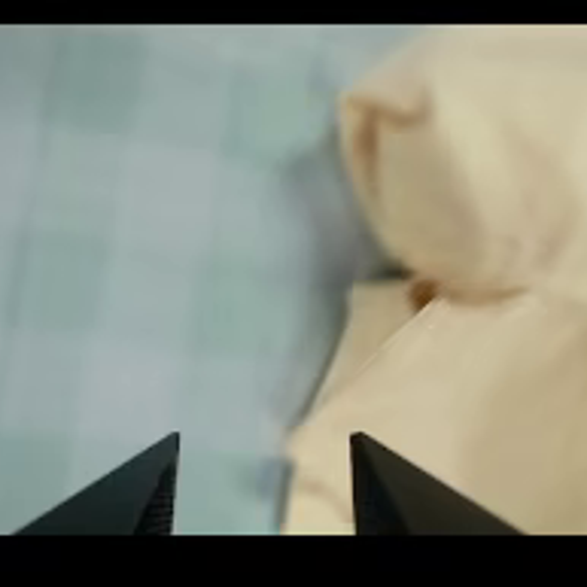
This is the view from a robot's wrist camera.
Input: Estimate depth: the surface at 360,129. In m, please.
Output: 0.325 meters
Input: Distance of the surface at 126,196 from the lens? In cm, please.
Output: 30.3 centimeters
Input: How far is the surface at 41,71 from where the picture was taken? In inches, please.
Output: 11.5 inches
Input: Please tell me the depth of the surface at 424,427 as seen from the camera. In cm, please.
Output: 34.1 centimeters
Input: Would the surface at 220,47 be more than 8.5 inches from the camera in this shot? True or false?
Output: True
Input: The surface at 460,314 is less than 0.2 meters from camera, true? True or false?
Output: False
